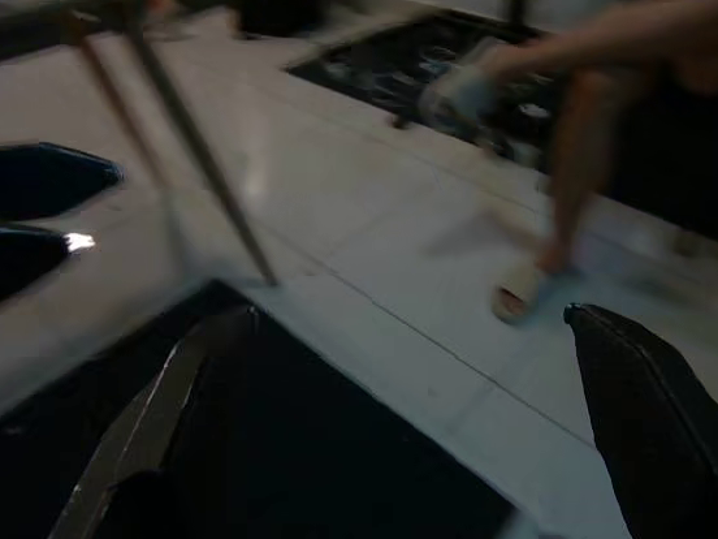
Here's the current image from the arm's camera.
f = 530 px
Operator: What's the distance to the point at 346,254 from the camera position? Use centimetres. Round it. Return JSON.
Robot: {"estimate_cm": 130}
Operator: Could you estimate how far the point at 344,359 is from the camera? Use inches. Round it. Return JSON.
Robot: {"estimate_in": 42}
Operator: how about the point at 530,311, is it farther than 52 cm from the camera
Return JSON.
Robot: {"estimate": true}
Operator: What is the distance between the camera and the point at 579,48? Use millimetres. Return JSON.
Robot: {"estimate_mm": 911}
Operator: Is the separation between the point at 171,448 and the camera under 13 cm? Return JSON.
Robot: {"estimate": true}
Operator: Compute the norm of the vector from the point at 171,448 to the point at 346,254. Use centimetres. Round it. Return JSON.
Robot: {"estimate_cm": 124}
